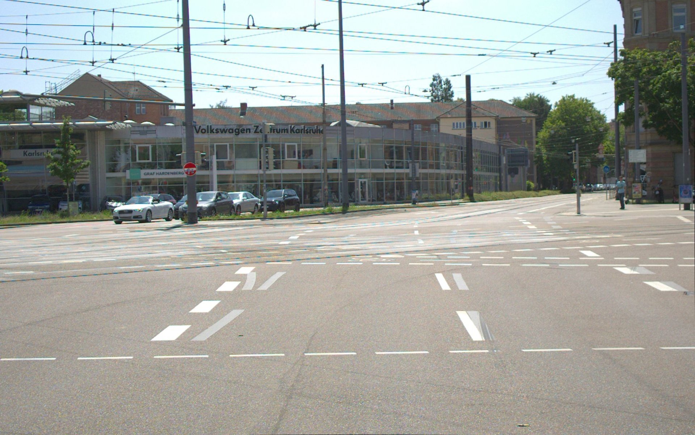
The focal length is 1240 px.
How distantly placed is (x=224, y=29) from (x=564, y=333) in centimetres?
1824

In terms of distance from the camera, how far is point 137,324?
14.6 m

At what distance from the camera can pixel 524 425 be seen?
8132mm

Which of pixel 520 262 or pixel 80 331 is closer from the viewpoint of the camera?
pixel 80 331

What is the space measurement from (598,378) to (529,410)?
1.75m

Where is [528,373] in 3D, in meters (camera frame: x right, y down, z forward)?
(1.59, 1.37, 10.73)

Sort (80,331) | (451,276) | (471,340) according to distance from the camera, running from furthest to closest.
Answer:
(451,276) → (80,331) → (471,340)

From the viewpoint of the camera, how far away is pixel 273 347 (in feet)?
40.7

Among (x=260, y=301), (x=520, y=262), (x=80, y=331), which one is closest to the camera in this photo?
(x=80, y=331)

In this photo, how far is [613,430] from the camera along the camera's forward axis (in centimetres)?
805

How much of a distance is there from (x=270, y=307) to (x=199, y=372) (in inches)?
228

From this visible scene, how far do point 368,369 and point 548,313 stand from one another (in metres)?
5.38

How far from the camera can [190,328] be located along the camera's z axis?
46.3 feet

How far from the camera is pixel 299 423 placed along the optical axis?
27.1ft

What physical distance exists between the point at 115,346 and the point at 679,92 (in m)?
70.8

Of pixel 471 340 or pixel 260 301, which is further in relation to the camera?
pixel 260 301

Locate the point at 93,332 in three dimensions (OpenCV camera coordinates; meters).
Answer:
(-2.81, 1.32, 13.84)

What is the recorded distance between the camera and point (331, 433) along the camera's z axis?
25.8 feet

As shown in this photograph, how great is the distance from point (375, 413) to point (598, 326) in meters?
6.30

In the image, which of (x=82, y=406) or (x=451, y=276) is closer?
(x=82, y=406)

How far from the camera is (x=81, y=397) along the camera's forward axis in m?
9.36

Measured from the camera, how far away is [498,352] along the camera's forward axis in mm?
12060

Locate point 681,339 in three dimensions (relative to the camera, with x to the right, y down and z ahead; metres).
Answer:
(3.57, 1.33, 13.17)
